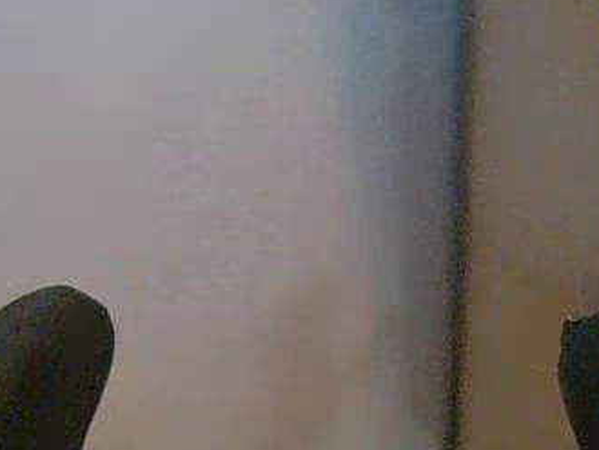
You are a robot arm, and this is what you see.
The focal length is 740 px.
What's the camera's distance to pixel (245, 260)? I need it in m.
approximately 0.483 m
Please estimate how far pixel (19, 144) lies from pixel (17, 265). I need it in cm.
approximately 6.1 cm
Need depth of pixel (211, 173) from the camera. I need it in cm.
approximately 43.8 cm
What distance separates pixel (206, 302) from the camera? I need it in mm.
approximately 469 mm
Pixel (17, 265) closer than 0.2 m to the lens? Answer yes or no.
no
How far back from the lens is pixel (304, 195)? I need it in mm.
approximately 503 mm
